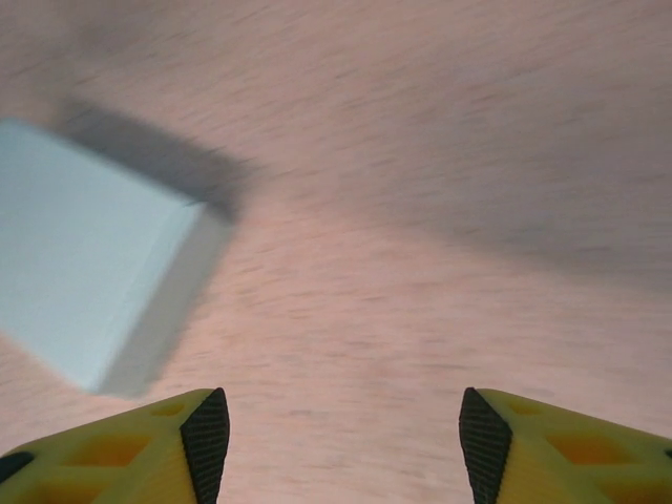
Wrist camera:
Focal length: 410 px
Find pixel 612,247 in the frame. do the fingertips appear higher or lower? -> lower
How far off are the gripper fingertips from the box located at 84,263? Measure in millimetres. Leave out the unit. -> 169
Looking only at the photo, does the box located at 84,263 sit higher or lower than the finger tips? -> higher
